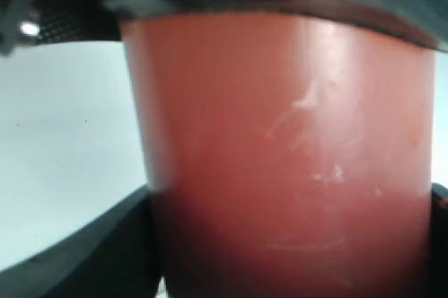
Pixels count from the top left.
Query: The bottle at pixel [285, 170]: offset from the fingertips, in the hand frame?
A: left by 2 mm / up by 37 mm / back by 31 mm
B: left by 2 mm / down by 37 mm / back by 31 mm
Result: A
